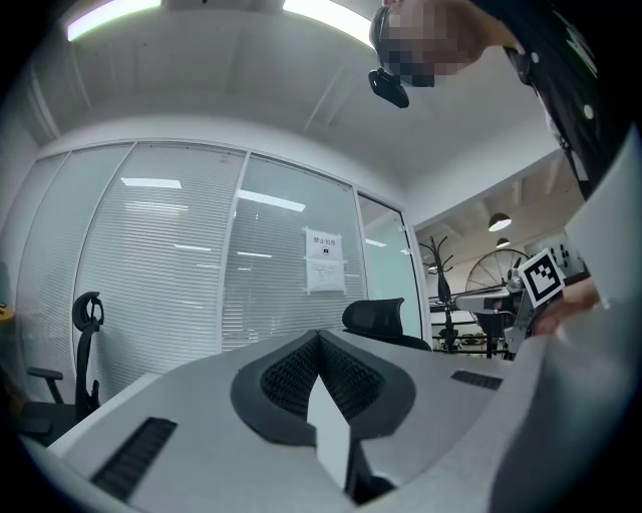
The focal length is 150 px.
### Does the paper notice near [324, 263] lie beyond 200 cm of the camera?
No.

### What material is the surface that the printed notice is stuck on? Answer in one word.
Glass

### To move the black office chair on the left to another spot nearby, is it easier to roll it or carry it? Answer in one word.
Roll

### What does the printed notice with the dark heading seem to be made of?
It seems to be made of paper.

